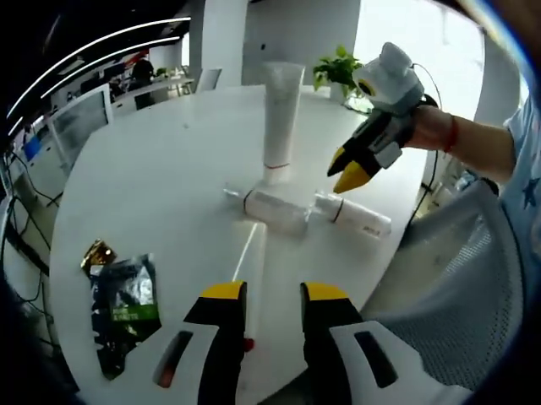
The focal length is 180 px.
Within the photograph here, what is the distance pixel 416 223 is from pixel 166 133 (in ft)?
2.09

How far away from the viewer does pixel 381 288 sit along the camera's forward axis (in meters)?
0.17

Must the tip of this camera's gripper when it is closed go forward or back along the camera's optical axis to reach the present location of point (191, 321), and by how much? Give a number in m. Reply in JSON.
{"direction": "back", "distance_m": 0.064}

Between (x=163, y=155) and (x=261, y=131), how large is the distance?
0.835 ft

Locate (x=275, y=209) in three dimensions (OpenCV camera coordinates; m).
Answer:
(0.002, 0.008, 0.217)

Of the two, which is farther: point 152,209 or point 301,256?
point 152,209

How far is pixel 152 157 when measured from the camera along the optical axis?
0.33 meters

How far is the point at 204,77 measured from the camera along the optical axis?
1310 mm

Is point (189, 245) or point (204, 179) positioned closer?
point (189, 245)

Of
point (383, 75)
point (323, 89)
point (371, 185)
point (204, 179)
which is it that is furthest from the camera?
point (323, 89)

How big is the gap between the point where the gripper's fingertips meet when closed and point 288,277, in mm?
67

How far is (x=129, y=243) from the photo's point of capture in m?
0.18

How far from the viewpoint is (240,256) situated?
0.20 metres

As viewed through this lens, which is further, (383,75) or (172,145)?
(172,145)

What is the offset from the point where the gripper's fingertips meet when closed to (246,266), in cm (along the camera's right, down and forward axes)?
(-2.7, 1.9, 6.3)

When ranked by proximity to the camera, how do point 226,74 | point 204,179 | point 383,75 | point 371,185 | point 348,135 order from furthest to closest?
point 226,74, point 348,135, point 371,185, point 204,179, point 383,75

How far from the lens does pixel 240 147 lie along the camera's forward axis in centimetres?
37.4

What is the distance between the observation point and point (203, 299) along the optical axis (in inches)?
2.90

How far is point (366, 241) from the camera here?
22.1 cm

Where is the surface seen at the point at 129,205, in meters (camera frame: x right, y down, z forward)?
(-0.240, 0.004, 0.229)

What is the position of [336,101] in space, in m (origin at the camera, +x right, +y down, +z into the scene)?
(0.387, -0.622, 0.930)

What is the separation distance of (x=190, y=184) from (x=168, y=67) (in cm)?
518.3

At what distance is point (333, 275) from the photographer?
0.18 metres

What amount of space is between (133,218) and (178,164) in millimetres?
148

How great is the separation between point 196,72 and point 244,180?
9.823 feet

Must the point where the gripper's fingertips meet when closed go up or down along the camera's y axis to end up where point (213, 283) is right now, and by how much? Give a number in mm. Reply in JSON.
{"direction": "down", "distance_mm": 34}

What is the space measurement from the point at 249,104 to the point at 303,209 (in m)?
0.62
